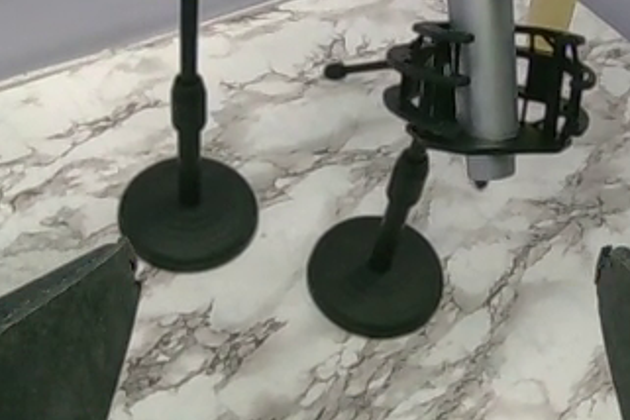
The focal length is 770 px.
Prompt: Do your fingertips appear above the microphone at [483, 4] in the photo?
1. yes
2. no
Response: 2. no

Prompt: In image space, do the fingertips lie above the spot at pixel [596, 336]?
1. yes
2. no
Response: 1. yes

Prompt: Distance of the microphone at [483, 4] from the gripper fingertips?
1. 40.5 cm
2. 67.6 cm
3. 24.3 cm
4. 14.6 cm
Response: 3. 24.3 cm

